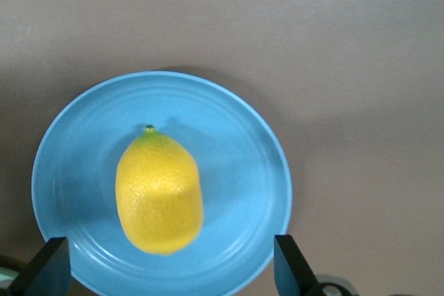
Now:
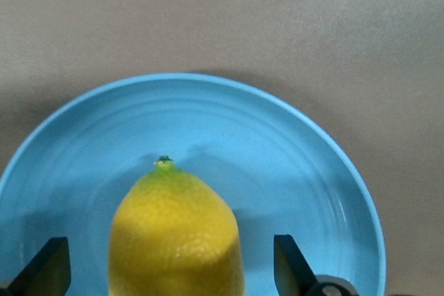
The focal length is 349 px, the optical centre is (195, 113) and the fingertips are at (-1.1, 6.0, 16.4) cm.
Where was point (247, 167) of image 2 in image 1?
[206, 132]
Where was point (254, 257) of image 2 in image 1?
[210, 192]
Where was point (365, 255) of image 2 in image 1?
[278, 183]
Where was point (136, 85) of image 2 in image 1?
[129, 79]
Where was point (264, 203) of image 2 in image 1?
[217, 156]
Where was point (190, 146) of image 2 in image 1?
[167, 118]
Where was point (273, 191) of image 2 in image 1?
[223, 148]
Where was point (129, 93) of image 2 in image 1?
[124, 84]
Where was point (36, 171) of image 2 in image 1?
[64, 135]
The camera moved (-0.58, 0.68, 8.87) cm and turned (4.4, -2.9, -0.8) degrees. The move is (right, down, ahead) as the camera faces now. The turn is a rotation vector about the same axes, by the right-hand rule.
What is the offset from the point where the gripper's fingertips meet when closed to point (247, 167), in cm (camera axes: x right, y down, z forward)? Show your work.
Same point in image 1: (206, 132)
Lens distortion: small
Without the rotation = (206, 132) rotated by (-4.4, 2.9, 0.8) degrees = (223, 159)
Shift in x = 223 - 247 = -24 px
Pixels from centre = 223 - 195 = 28 px
Depth = (focal length × move right - pixels from centre × move ahead) / shift = (349 × (-0.58) - 28 × 8.87) / (-24) = (-202.42 - 248.36) / (-24) = -450.78 / (-24) = 18.8 cm
Right of the camera = (x - centre x) × depth / focal length = (247 - 195) × 18.8 / 349 = 2.8 cm
Down from the camera = (y - centre y) × depth / focal length = (167 - 113) × 18.8 / 349 = 2.9 cm
From the fingertips = (right, down, depth) - fingertips = (2.8, 2.9, 18.8) - (-1.1, 6.0, 16.4) = (3.9, -3.1, 2.4) cm
Between the fingers? no
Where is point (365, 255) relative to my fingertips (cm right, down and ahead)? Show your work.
Same point in image 1: (278, 183)
Lens distortion: small
Without the rotation = (278, 183) rotated by (-4.4, 2.9, 0.8) degrees = (297, 214)
Shift in x = 297 - 365 = -68 px
Pixels from centre = 297 - 195 = 102 px
Depth = (focal length × move right - pixels from centre × move ahead) / shift = (349 × (-0.58) - 102 × 8.87) / (-68) = (-202.42 - 904.74) / (-68) = -1107.16 / (-68) = 16.3 cm
Right of the camera = (x - centre x) × depth / focal length = (365 - 195) × 16.3 / 349 = 7.9 cm
Down from the camera = (y - centre y) × depth / focal length = (255 - 113) × 16.3 / 349 = 6.6 cm
From the fingertips = (right, down, depth) - fingertips = (7.9, 6.6, 16.3) - (-1.1, 6.0, 16.4) = (9.0, 0.6, -0.1) cm
Between the fingers? no
